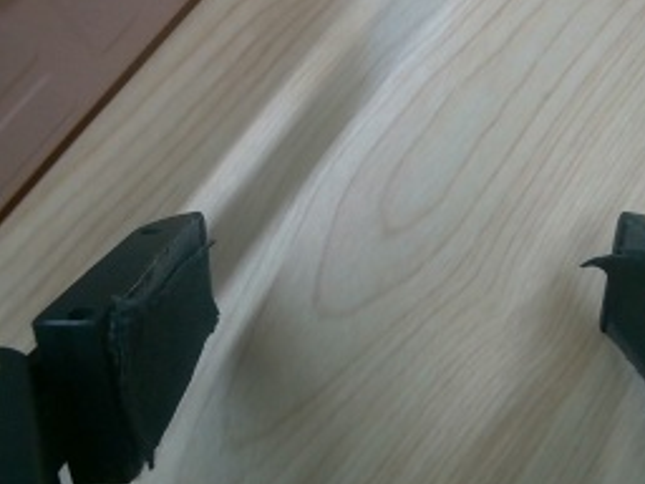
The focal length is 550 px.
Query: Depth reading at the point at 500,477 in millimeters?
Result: 102mm
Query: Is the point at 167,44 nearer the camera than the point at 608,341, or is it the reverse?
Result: the point at 608,341
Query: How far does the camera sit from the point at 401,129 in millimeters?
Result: 129mm
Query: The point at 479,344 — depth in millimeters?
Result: 111mm
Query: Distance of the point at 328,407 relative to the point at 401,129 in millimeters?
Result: 65mm
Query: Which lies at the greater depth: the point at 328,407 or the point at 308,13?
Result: the point at 308,13
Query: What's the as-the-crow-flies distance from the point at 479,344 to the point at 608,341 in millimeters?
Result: 26mm
